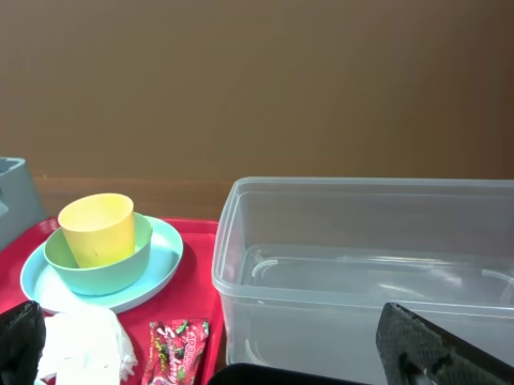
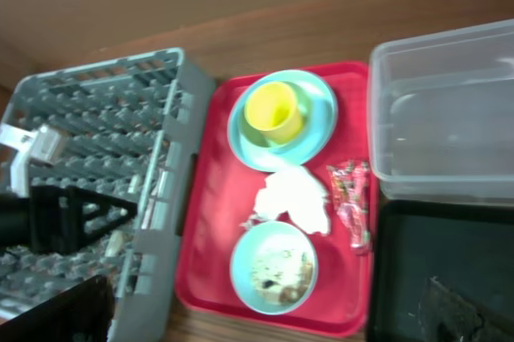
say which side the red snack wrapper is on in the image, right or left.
Right
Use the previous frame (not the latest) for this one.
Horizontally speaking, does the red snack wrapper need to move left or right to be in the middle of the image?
Right
